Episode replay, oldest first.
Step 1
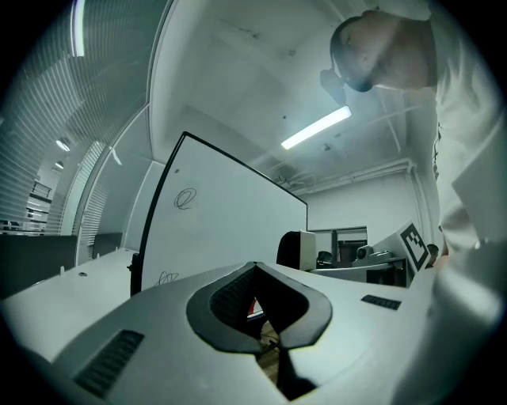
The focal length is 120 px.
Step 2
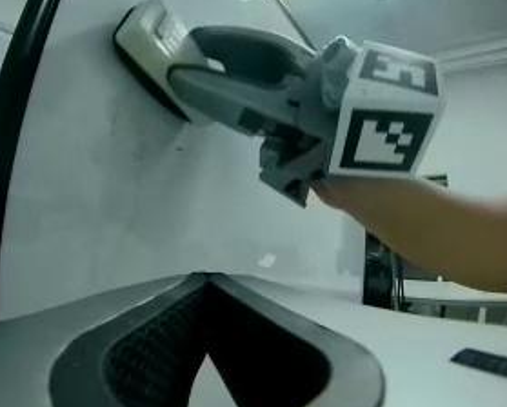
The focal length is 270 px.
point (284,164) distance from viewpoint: 0.21 m
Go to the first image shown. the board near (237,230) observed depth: 0.61 m
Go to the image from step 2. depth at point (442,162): 2.61 m
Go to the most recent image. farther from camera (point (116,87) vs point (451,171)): Point (451,171)
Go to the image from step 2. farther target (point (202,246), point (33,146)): Point (202,246)
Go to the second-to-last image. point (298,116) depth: 2.05 m
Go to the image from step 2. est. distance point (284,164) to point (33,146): 0.18 m
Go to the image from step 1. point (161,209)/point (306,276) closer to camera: Point (306,276)
